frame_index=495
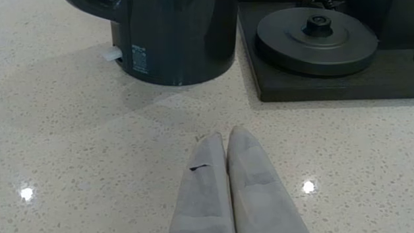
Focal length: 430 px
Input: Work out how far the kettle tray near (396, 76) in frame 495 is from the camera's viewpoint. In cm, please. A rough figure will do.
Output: Approximately 49 centimetres.
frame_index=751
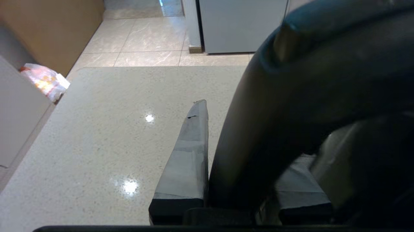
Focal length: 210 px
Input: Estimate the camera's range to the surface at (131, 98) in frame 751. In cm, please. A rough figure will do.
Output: It's about 48 centimetres away.
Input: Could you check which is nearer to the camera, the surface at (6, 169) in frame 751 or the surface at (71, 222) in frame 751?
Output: The surface at (71, 222) in frame 751 sits closer.
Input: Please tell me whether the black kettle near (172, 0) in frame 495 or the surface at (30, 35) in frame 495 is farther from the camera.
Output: The surface at (30, 35) in frame 495 is the farther one.
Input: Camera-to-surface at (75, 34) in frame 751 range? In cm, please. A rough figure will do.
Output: About 195 centimetres from the camera.
